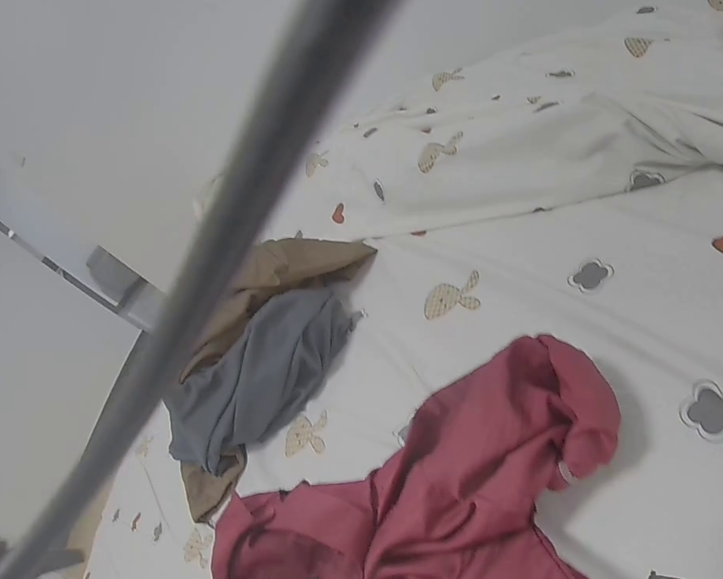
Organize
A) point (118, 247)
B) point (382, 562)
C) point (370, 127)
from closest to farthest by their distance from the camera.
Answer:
point (382, 562) → point (370, 127) → point (118, 247)

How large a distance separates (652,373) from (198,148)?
4.855 feet

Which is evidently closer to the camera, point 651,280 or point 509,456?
point 509,456

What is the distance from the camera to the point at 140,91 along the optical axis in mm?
1275

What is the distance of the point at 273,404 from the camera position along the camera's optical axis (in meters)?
0.534

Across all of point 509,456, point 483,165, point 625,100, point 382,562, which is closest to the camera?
point 509,456

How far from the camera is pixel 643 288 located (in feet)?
1.066

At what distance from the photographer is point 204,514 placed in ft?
1.791

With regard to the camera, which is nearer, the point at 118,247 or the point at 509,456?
the point at 509,456

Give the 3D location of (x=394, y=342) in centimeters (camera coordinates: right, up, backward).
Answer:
(4.0, -6.6, -50.8)

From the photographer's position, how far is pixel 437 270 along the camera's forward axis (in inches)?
21.72

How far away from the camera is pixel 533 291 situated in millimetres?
415

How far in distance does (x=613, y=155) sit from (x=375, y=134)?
509 millimetres

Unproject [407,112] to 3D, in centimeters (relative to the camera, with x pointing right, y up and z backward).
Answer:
(8.6, 38.9, -89.2)

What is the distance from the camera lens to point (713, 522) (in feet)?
0.553

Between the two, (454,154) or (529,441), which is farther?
(454,154)

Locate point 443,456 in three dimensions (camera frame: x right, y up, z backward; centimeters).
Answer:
(5.6, -11.8, -27.0)

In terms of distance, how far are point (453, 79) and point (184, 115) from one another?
0.880 metres

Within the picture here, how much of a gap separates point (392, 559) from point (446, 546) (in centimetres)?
6.0

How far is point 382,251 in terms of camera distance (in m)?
0.690

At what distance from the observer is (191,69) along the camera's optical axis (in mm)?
1165

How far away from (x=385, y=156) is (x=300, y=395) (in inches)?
17.87

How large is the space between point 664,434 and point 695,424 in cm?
2.5
